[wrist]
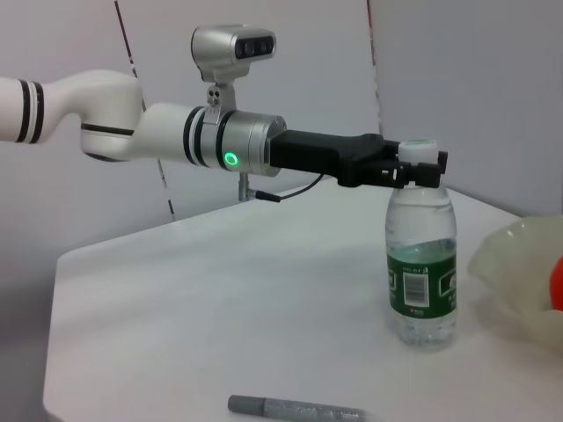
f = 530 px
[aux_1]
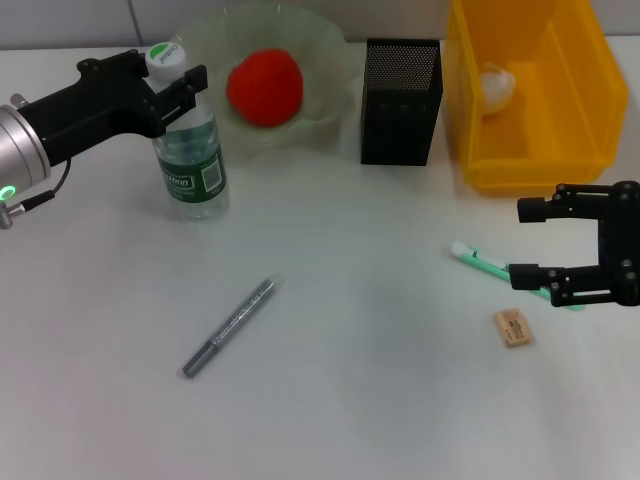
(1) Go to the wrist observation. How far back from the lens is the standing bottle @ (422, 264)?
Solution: 44.7 centimeters
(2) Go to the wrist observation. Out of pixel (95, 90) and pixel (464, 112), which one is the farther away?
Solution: pixel (464, 112)
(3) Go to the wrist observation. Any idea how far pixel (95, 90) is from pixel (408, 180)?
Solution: 29.3 centimeters
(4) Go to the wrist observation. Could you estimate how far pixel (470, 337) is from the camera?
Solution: 49.2 centimeters
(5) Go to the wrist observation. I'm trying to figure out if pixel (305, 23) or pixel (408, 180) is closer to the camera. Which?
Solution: pixel (408, 180)
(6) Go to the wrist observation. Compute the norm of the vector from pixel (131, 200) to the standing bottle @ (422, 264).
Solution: 58.0 centimeters
